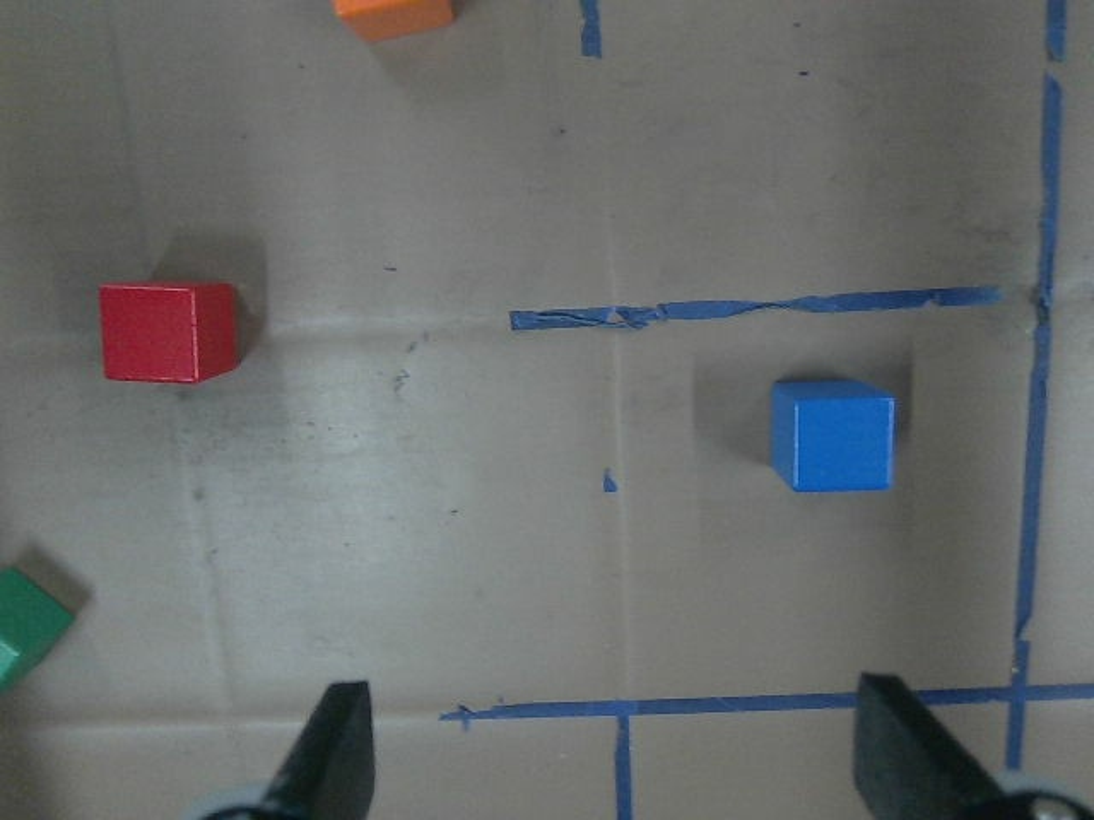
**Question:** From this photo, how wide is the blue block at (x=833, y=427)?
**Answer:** It measures about 6.2 centimeters.

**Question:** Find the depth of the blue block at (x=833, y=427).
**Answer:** I'd estimate 39.5 centimeters.

